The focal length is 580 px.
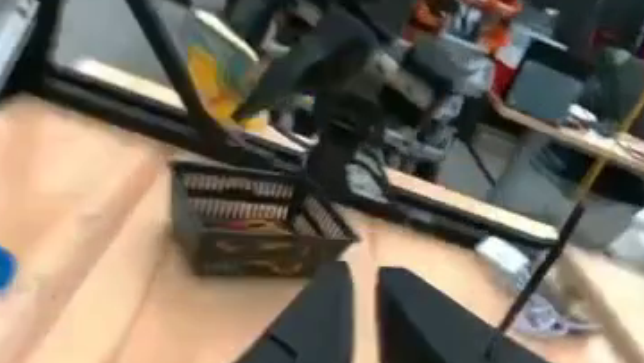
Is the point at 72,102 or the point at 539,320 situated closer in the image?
the point at 539,320

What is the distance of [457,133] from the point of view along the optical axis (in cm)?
222.3

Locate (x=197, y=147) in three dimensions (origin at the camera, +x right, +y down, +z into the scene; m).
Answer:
(-0.144, -0.039, 0.666)

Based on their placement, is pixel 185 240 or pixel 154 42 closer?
pixel 185 240

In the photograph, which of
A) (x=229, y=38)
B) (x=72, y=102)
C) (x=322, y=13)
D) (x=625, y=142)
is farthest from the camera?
(x=625, y=142)

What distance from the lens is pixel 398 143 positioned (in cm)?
221.6

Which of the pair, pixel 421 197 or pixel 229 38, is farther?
pixel 421 197

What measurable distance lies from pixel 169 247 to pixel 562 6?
13.130ft

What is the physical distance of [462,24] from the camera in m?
2.040

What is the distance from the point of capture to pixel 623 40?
3.985 meters

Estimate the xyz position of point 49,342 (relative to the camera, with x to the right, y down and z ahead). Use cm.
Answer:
(-16.9, 10.0, 35.2)

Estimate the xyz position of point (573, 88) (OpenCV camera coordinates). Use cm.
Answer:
(88.1, -32.7, 206.1)

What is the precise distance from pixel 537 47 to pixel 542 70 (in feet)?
0.270

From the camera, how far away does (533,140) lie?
93.13 inches

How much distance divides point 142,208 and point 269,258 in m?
0.133

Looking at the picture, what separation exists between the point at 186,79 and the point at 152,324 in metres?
0.328

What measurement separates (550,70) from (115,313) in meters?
1.947

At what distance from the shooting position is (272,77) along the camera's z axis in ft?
0.933

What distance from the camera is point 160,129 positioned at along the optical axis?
658 millimetres

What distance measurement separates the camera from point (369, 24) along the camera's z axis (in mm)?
308

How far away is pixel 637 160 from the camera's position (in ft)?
6.965

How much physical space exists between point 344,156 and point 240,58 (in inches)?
16.43

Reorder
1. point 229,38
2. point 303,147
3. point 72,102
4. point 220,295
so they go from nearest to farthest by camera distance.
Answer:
point 229,38
point 220,295
point 72,102
point 303,147
